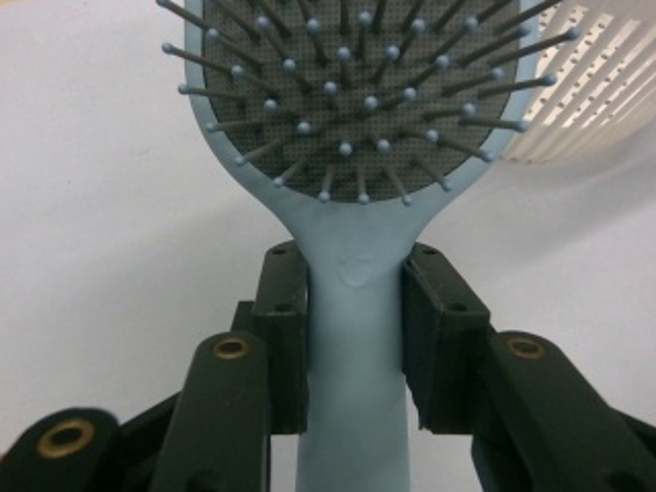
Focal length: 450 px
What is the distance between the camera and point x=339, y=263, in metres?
0.091 metres
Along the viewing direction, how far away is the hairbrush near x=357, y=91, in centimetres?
8.2 centimetres
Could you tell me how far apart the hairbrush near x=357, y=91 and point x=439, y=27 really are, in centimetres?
1.8 centimetres
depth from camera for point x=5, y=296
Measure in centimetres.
17.0 centimetres
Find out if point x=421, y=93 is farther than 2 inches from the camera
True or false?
true
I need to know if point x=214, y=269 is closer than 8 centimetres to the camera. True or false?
false
